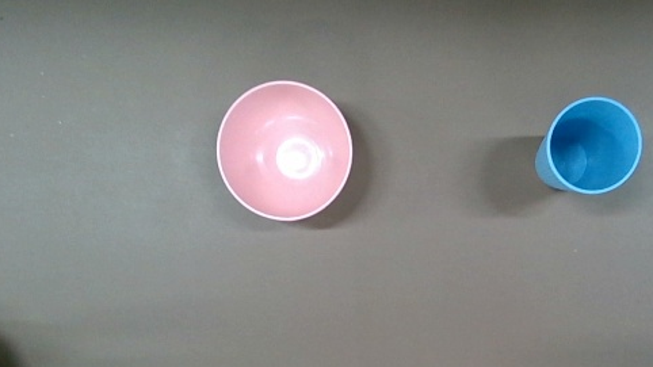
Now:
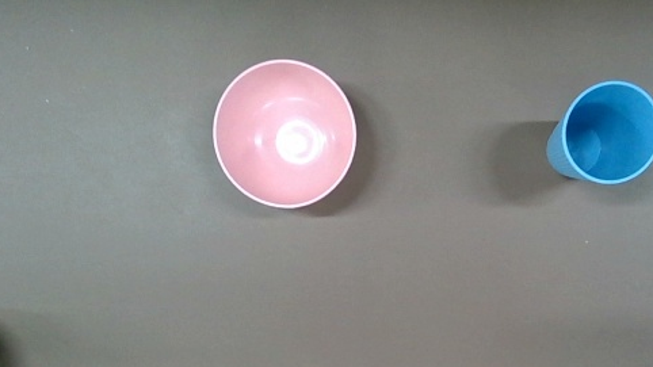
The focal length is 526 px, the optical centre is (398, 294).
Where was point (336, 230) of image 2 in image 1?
[334, 242]
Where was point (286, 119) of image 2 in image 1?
[286, 137]
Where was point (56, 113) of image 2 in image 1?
[68, 133]
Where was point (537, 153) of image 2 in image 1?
[526, 166]
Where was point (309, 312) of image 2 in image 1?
[309, 321]
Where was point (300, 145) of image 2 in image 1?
[299, 161]
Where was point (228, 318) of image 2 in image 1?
[230, 328]
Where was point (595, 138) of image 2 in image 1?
[581, 151]
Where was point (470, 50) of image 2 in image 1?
[461, 70]
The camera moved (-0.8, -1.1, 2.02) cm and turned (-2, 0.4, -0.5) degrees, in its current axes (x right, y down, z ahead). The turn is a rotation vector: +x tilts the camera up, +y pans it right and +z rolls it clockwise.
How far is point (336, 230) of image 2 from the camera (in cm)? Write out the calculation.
Same point in image 1: (334, 242)
Lens distortion: small
Without the rotation = (334, 242) rotated by (2, -0.4, 0.5) degrees = (331, 223)
Disparity in y = 223 - 230 = -7 px, too small to triangulate
Depth by eye: about 55.6 cm
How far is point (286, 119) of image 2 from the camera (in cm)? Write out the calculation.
Same point in image 1: (286, 137)
Lens distortion: small
Without the rotation = (286, 137) rotated by (2, -0.4, 0.5) degrees = (282, 116)
Disparity in x = 282 - 286 = -4 px, too small to triangulate
Depth by eye: about 53.0 cm
